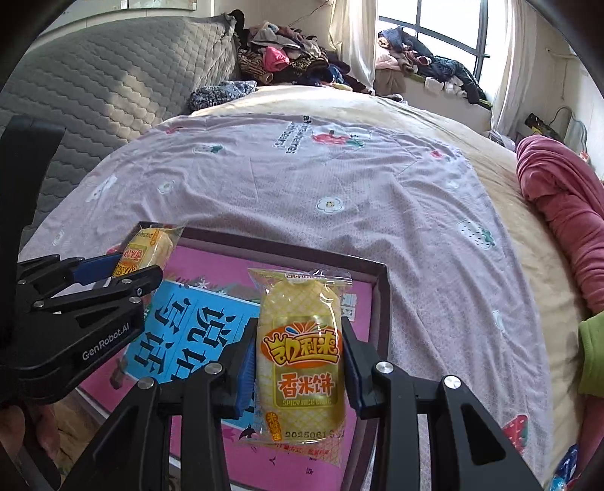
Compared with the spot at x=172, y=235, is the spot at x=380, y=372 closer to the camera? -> yes
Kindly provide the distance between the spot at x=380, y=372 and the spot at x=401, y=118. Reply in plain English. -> The actual distance between the spot at x=380, y=372 and the spot at x=401, y=118 is close to 97.6 cm.
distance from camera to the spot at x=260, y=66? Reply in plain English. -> Looking through the camera, the spot at x=260, y=66 is about 103.8 cm away.
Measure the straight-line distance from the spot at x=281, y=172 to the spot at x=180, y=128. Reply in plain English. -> The straight-line distance between the spot at x=281, y=172 and the spot at x=180, y=128 is 43.5 cm.
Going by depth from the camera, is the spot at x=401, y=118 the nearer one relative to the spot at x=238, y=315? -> no
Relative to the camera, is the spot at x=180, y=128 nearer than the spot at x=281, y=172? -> no
